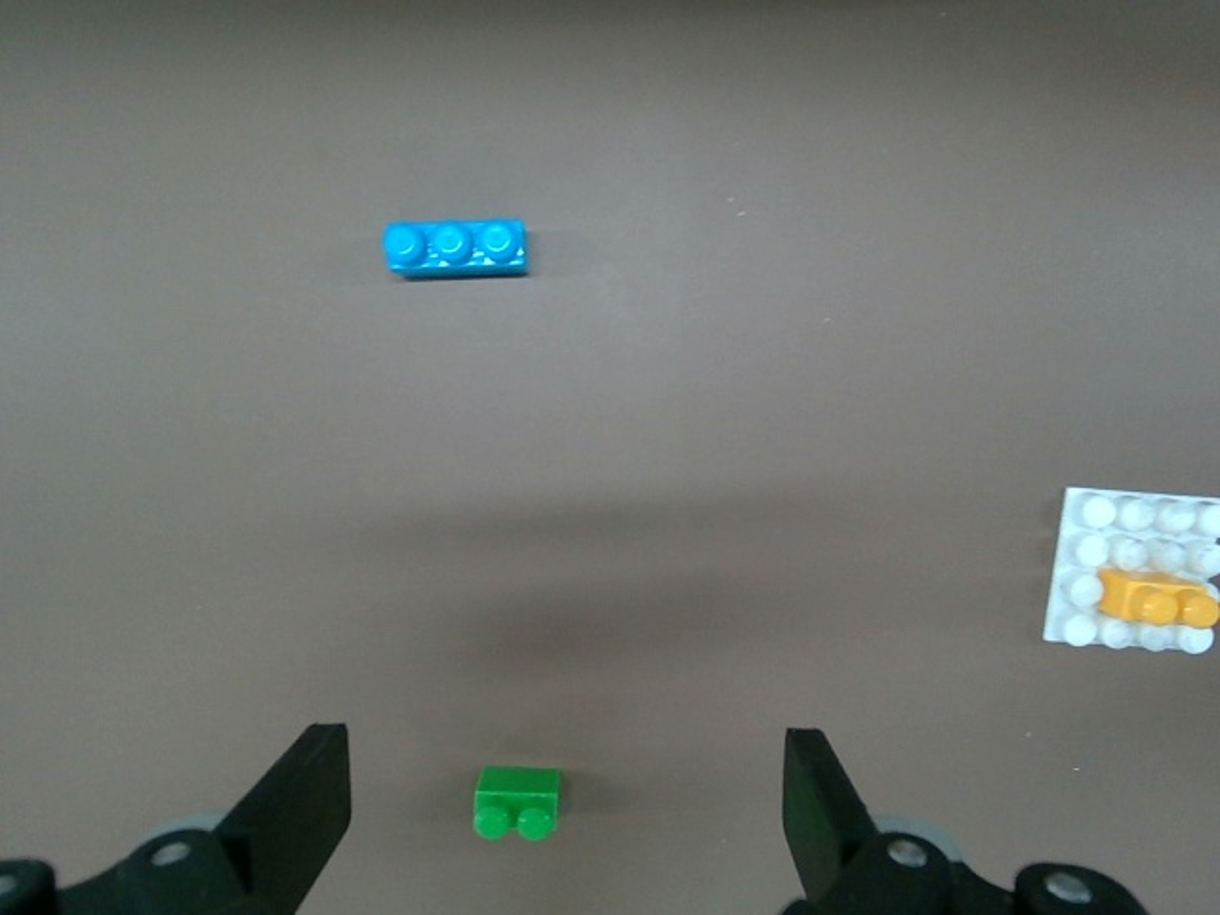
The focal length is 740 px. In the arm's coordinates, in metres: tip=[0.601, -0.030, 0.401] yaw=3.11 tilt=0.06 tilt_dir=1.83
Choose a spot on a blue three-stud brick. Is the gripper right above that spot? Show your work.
Blue three-stud brick: at (464, 246)
Going straight down, the gripper lands at: (593, 467)
Gap right in the image ≈ -0.084 m
Gap up in the image ≈ 0.159 m
Image right, in the arm's axes = (cos(yaw), sin(yaw)) = (cos(3.11), sin(3.11)) = (-1.000, 0.032)
Image up, in the arm's axes = (-sin(yaw), cos(yaw)) = (-0.032, -1.000)
Move = gap right · image right + gap up · image up = -0.084 · (-1.000, 0.032) + 0.159 · (-0.032, -1.000) = (0.079, -0.162) m
Goal = tip + move = (0.601, -0.030) + (0.079, -0.162) = (0.680, -0.192) m
Distance to move = √(0.079² + (-0.162)²) = 0.180 m
Lined up (within 0.02 m)? 0.180 ≥ 0.02, so no
